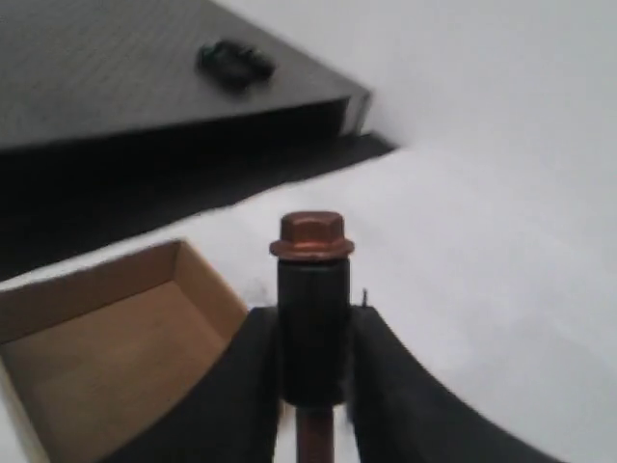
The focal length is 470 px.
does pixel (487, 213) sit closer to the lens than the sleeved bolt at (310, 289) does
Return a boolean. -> False
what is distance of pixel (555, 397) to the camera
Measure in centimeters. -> Roughly 42.2 cm from the viewpoint.
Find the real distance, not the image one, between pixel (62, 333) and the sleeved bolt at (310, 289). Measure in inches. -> The distance is about 12.5 in.
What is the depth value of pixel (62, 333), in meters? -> I'd say 0.354 m.
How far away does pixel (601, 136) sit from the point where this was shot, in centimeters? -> Somewhere near 56.1 cm.
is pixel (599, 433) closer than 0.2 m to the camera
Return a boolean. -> False
